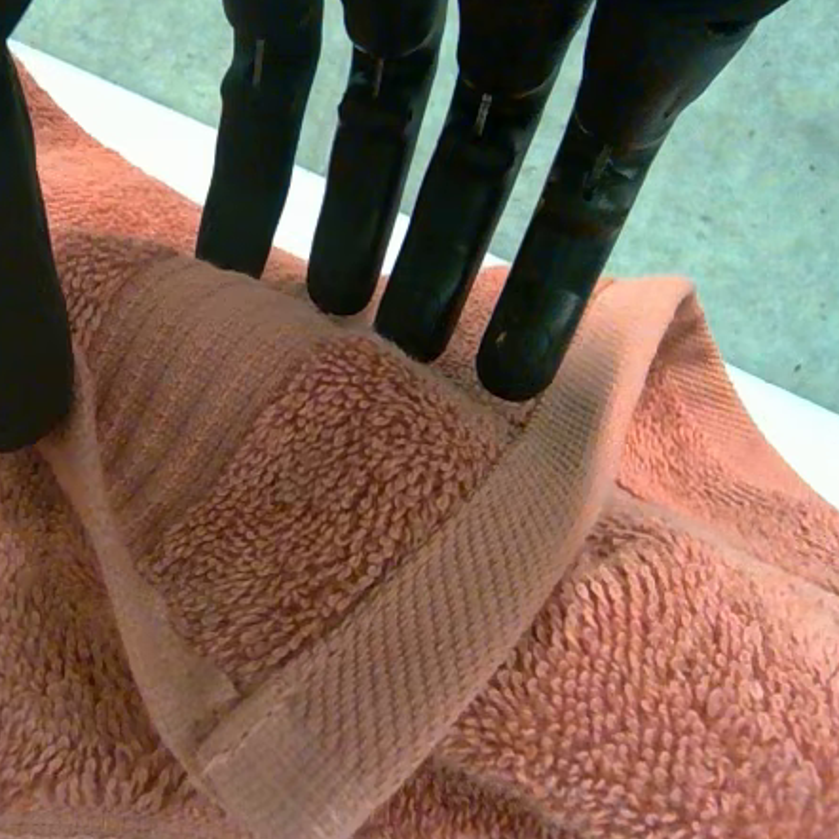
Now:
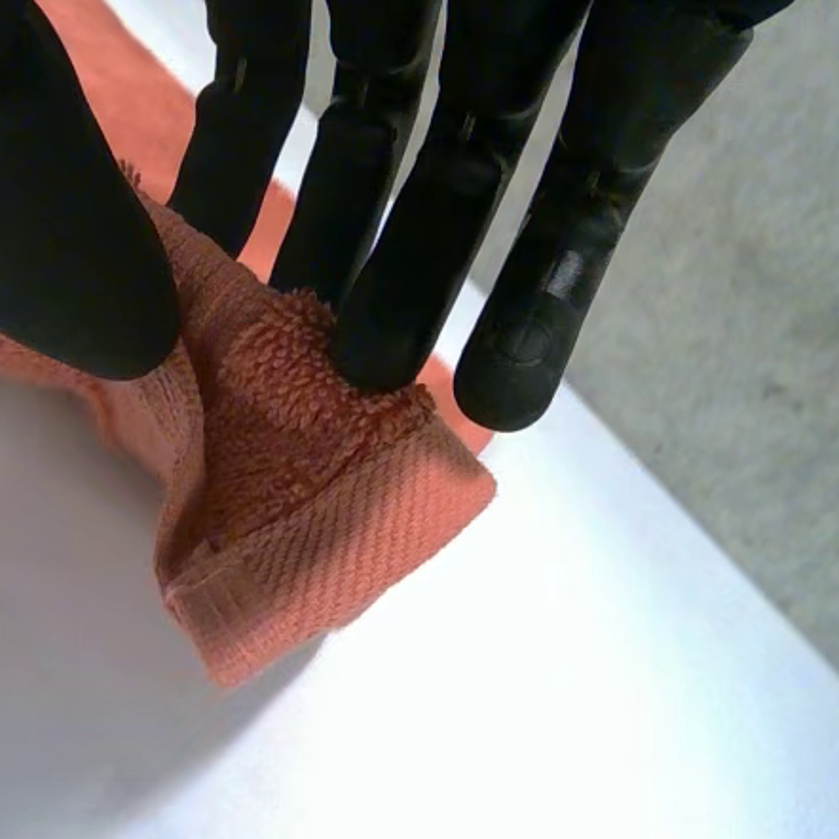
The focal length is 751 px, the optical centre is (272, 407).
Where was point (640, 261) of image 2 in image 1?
[700, 184]
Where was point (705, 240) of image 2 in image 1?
[762, 137]
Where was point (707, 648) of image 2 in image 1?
out of view
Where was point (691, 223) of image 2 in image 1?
[740, 126]
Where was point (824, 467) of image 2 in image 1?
out of view
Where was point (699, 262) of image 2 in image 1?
[765, 162]
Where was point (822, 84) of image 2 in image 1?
out of view
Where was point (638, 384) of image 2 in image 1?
[748, 309]
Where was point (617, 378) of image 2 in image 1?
[723, 311]
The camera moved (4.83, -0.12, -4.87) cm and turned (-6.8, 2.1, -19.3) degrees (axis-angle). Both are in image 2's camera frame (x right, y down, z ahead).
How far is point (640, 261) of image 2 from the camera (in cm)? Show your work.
Match in image 1: (700, 184)
Lens distortion: small
Without the rotation = (700, 184) rotated by (6.8, -2.1, 19.3) degrees = (742, 245)
Disparity in x = 742 − 640 = 102 px
Pixels from centre = 742 − 272 = 470 px
Depth = (focal length × move right − pixels from centre × move ahead) ÷ disparity = (751 × 4.83 − 470 × (-4.87)) ÷ 102 = (3627.33 − (-2288.9)) ÷ 102 = 5916.23 ÷ 102 = 58.0 cm
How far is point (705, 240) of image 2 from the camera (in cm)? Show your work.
Match in image 1: (762, 137)
Lens distortion: small
Without the rotation = (762, 137) rotated by (6.8, -2.1, 19.3) degrees = (818, 221)
Disparity in x = 818 − 705 = 113 px
Pixels from centre = 818 − 272 = 546 px
Depth = (focal length × move right − pixels from centre × move ahead) ÷ disparity = (751 × 4.83 − 546 × (-4.87)) ÷ 113 = (3627.33 − (-2659.02)) ÷ 113 = 6286.35 ÷ 113 = 55.6 cm
